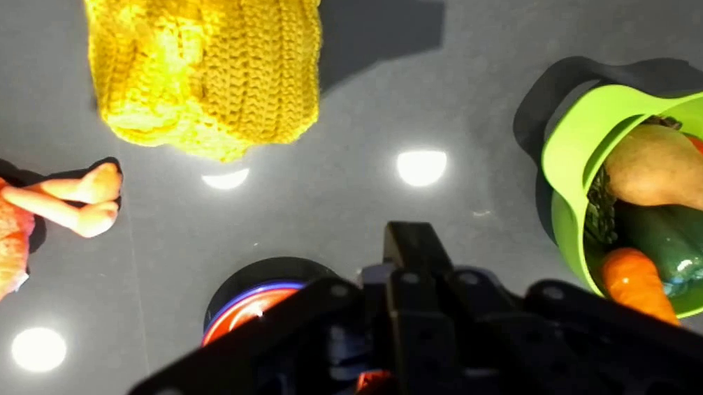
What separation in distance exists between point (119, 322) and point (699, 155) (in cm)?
48.1

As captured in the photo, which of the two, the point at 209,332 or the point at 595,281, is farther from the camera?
the point at 595,281

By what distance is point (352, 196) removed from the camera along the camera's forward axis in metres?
0.44

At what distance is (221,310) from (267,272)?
55 mm

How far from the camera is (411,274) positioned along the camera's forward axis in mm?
129

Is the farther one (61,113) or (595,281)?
(595,281)

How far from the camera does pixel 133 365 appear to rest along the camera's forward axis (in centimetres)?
44.6

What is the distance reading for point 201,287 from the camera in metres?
0.44

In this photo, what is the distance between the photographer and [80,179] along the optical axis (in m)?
0.37

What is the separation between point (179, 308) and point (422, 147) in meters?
0.25

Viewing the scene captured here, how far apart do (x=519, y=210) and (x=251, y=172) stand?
243 mm

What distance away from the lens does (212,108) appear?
0.36 m

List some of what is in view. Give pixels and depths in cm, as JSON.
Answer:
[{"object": "yellow knitted cloth", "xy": [208, 58], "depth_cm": 33.8}, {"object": "pear", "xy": [669, 166], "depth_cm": 39.6}, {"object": "green bell pepper", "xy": [683, 240], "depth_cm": 41.2}]

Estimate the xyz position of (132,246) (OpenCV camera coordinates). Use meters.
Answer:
(-0.181, 0.041, 0.413)

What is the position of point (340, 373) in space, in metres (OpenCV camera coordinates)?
(-0.003, 0.042, 0.122)

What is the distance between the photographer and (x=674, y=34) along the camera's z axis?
45.1 cm

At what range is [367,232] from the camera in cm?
45.1

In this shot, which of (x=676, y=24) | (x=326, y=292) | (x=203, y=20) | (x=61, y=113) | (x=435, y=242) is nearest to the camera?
(x=326, y=292)
